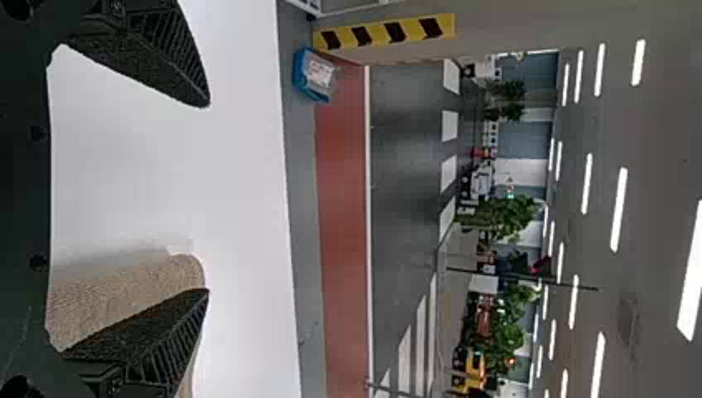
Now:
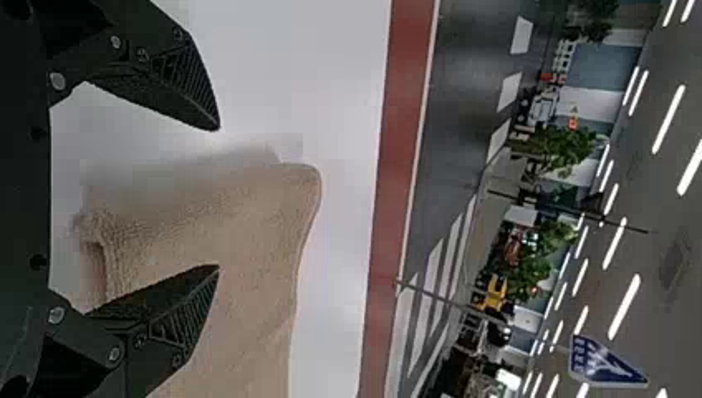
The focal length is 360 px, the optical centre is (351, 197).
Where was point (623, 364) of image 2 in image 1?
out of view
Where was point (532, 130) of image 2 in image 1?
[476, 203]
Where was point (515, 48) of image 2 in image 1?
[446, 136]
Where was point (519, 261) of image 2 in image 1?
[491, 331]
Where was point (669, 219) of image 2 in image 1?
[612, 274]
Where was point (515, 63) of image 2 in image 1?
[449, 148]
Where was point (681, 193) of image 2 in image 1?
[614, 249]
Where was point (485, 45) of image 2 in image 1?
[418, 139]
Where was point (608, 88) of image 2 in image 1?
[534, 157]
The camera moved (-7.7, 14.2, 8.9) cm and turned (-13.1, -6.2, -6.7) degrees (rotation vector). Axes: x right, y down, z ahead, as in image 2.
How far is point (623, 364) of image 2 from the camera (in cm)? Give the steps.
Same point in image 1: out of view, so can't triangulate
Depth ≈ 267.2 cm
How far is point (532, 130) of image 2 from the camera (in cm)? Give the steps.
Same point in image 1: (476, 203)
Lens distortion: small
Corrected for the turn = (476, 203) rotated by (13.1, 6.2, 6.7) degrees = (528, 136)
Disparity in y = 136 - 130 = 6 px, too small to triangulate
Depth ≈ 854.5 cm
